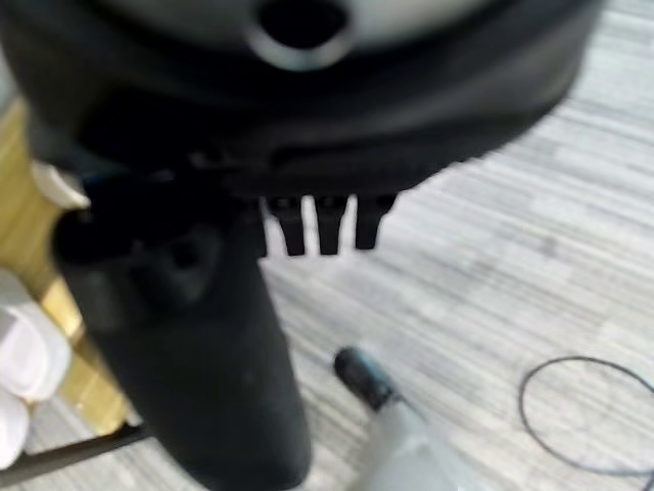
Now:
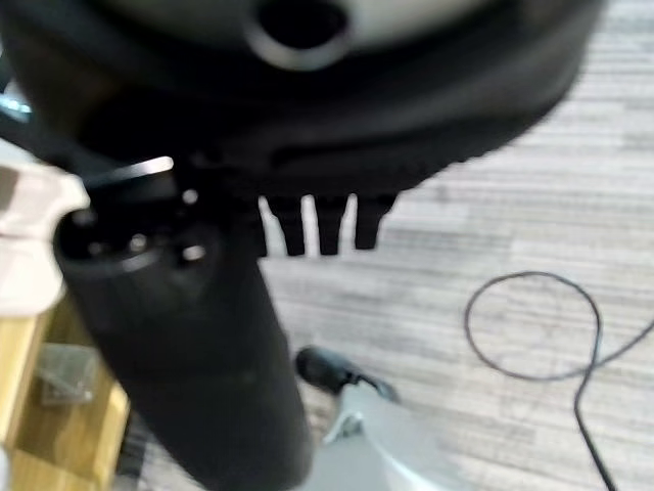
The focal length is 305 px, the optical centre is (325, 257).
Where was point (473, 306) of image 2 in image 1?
[540, 371]
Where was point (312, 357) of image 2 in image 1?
[353, 359]
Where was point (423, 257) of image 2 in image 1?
[503, 303]
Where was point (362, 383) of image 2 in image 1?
[401, 403]
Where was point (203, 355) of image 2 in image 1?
on the gripper
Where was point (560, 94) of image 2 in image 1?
on the gripper
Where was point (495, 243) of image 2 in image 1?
[584, 317]
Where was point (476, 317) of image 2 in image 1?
[539, 383]
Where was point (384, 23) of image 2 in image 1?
on the gripper
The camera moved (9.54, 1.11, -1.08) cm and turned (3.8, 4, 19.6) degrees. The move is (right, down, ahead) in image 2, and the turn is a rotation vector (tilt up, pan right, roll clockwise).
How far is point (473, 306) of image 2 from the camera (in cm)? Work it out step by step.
In image 1: (540, 371)
Lens distortion: small
Corrected for the turn = (540, 371) rotated by (-3.8, -4, -19.6) degrees = (541, 314)
Shift in x = 541 − 473 = 68 px
Pixels from centre = 541 − 325 = 216 px
Depth = (focal length × move right − pixels from centre × move ahead) / shift = (305 × 9.54 − 216 × (-1.08)) / 68 = (2909.7 − (-233.28)) / 68 = 3142.98 / 68 = 46.2 cm
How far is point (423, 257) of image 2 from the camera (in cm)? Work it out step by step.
In image 1: (503, 303)
Lens distortion: small
Corrected for the turn = (503, 303) rotated by (-3.8, -4, -19.6) degrees = (485, 264)
Shift in x = 485 − 423 = 62 px
Pixels from centre = 485 − 325 = 160 px
Depth = (focal length × move right − pixels from centre × move ahead) / shift = (305 × 9.54 − 160 × (-1.08)) / 62 = (2909.7 − (-172.8)) / 62 = 3082.5 / 62 = 49.7 cm
